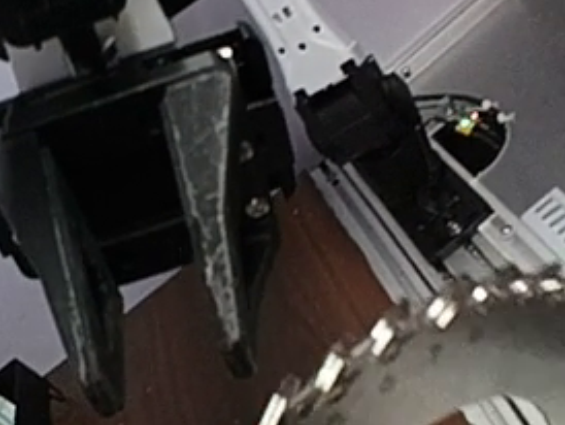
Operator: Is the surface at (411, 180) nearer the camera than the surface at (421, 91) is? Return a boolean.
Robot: true
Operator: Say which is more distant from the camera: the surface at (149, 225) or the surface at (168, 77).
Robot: the surface at (149, 225)
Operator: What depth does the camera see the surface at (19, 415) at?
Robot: roughly 66.8 cm
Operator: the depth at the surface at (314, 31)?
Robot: roughly 53.2 cm
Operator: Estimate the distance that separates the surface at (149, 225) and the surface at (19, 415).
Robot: roughly 54.5 cm
